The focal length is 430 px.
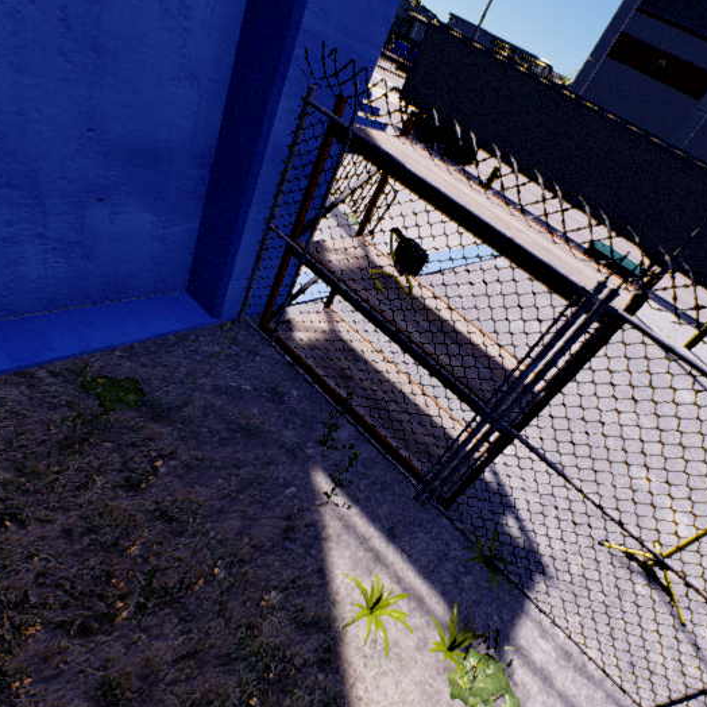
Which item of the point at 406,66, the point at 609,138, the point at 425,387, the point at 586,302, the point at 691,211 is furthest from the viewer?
the point at 406,66

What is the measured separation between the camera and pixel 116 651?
2.14 meters

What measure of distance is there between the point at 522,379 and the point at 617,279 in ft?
4.14

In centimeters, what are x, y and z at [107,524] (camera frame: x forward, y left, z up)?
(257, 144, -101)

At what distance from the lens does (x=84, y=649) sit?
2103 mm

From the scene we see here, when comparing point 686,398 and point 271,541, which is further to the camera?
point 686,398

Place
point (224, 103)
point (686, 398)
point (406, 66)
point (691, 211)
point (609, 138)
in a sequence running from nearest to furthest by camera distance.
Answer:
1. point (224, 103)
2. point (686, 398)
3. point (691, 211)
4. point (609, 138)
5. point (406, 66)

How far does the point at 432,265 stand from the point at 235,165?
16.5ft

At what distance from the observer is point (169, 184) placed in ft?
11.7

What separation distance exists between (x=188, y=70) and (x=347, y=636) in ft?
12.8

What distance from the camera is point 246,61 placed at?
3227 mm

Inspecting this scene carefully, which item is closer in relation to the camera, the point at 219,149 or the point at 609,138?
the point at 219,149

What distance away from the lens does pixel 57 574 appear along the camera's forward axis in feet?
7.53

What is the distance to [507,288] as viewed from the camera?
351 inches

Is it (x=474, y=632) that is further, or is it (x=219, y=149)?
(x=219, y=149)

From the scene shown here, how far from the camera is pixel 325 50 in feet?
10.5

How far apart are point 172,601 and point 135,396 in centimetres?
142

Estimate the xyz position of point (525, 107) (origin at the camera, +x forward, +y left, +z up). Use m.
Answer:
(15.36, -6.15, 8.73)

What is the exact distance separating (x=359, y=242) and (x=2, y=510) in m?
3.57

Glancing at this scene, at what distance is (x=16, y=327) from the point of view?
3.33m

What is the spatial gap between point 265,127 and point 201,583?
3129 millimetres

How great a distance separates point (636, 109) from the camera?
97.7 ft

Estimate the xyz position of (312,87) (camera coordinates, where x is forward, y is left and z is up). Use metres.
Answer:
(3.23, 0.29, 1.95)
